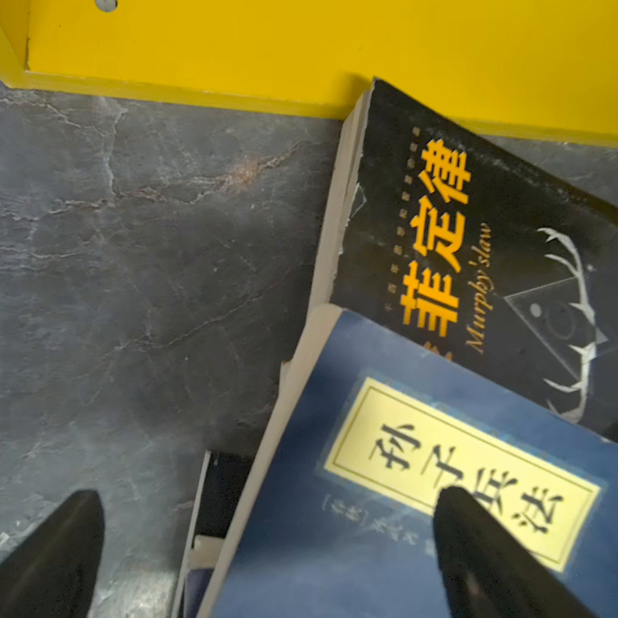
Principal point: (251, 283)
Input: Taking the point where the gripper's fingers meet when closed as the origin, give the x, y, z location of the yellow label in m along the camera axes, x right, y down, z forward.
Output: (0.045, -0.002, 0.032)
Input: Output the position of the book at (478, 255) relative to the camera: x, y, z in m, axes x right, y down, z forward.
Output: (0.098, -0.011, 0.186)
